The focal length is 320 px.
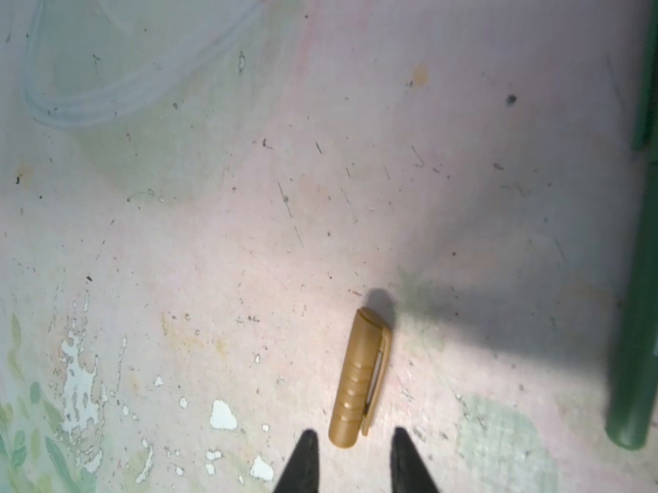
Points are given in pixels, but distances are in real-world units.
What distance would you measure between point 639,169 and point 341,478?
0.165 m

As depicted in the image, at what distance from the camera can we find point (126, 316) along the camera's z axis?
0.217 meters

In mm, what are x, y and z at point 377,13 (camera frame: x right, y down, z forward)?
(19, -82, 123)

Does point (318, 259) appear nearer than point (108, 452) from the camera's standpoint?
Yes

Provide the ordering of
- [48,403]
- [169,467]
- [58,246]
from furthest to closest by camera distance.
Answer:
[48,403], [58,246], [169,467]

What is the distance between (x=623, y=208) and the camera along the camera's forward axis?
9.3cm

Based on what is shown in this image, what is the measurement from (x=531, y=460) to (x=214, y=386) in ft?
0.521

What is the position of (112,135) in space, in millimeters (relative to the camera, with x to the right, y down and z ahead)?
(-129, -61, 203)

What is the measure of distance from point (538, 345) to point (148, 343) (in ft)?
0.706

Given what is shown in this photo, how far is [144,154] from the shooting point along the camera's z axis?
19.1cm

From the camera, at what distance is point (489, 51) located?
0.107m

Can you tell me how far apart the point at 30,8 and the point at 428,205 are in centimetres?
28.8

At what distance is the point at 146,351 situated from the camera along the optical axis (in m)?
0.211

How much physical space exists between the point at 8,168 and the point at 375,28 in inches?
11.96

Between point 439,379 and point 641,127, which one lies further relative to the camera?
point 439,379

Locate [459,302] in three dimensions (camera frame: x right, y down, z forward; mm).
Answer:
(50, 20, 118)

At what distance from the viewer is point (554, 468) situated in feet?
0.352

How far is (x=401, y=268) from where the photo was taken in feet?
0.417

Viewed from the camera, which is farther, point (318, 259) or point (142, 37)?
point (142, 37)

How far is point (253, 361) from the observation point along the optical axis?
16.9cm

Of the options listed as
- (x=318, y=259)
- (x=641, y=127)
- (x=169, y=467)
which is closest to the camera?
(x=641, y=127)

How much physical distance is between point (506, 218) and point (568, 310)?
35mm

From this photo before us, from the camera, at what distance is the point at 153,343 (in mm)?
207
